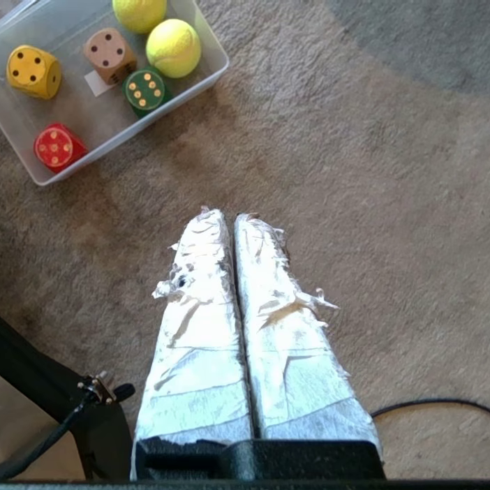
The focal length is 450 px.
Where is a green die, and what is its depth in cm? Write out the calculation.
Position in the image: (147, 93)
Edges: (135, 72), (156, 108)
Apparent span = √((156 - 135)² + (108 - 72)²) = 42 px
Physical span ≈ 5.0 cm
Depth = focal length · physical span / apparent span = 450 · 5.0 / 42 = 53.6 cm
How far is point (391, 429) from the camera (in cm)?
64.2
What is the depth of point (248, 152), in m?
0.599
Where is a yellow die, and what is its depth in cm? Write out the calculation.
Position in the image: (32, 67)
Edges: (25, 92), (42, 51)
Apparent span = √((42 - 25)² + (92 - 51)²) = 44 px
Physical span ≈ 5.3 cm
Depth = focal length · physical span / apparent span = 450 · 5.3 / 44 = 54.2 cm
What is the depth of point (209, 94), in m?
0.593
